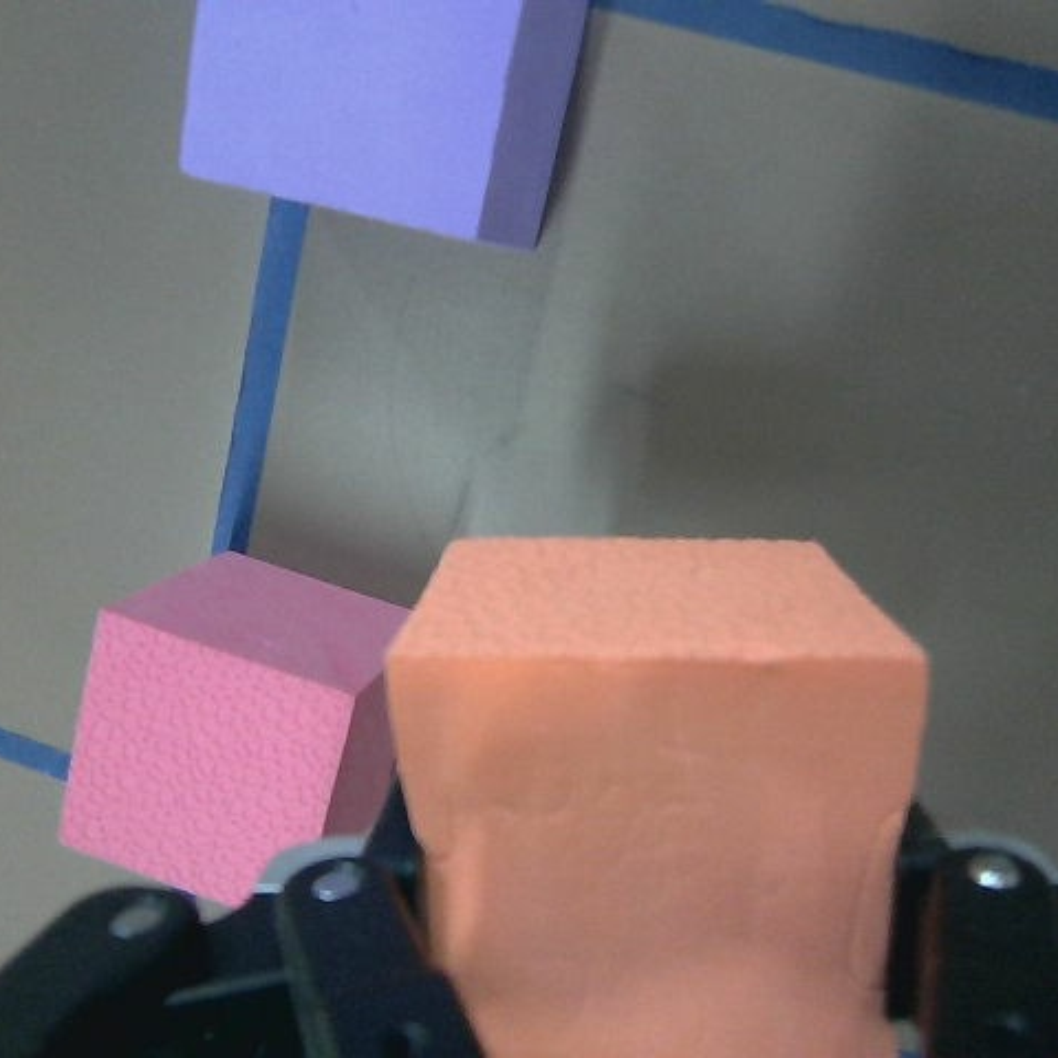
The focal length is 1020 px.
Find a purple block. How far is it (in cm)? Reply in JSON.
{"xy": [400, 111], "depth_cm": 17.5}
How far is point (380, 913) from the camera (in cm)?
10.2
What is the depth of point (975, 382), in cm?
23.0
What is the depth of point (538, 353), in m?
0.245
